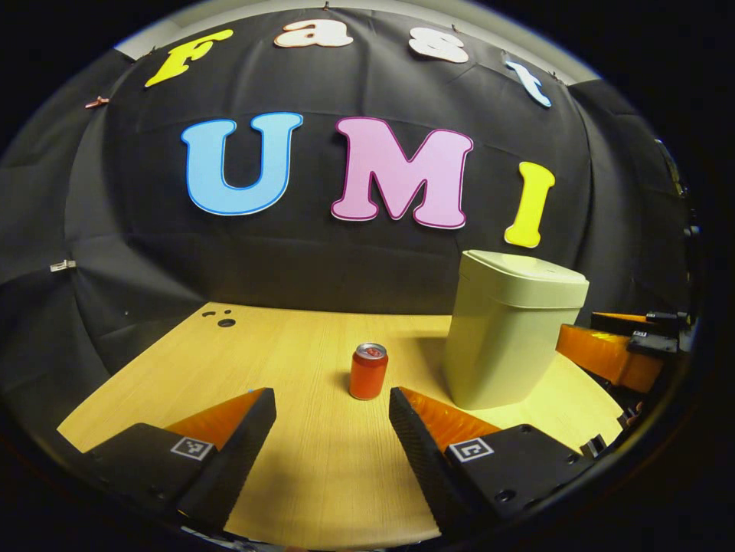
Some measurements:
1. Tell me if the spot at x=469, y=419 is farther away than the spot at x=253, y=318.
No.
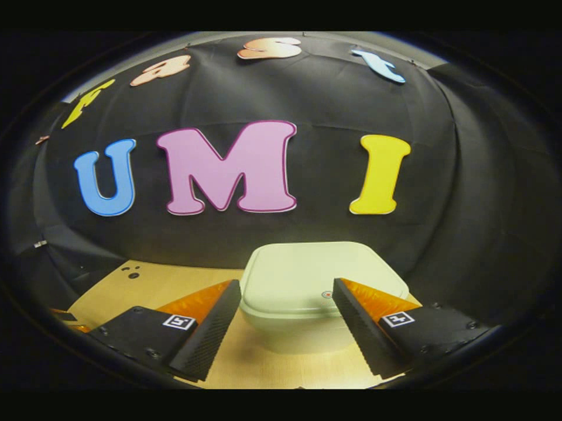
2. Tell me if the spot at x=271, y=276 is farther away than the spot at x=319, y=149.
No.
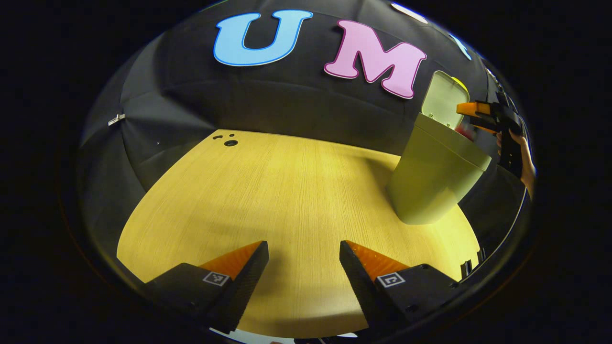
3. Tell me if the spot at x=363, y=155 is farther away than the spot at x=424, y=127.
Yes.
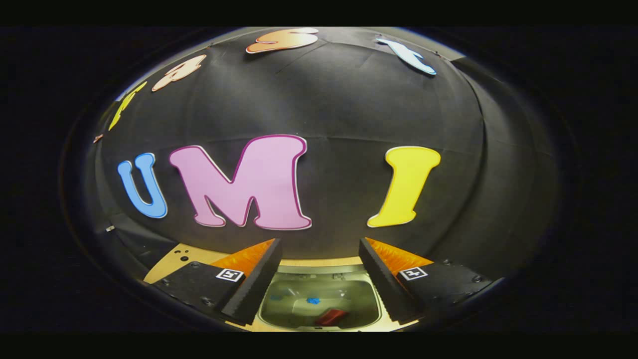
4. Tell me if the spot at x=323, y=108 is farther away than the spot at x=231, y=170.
No.
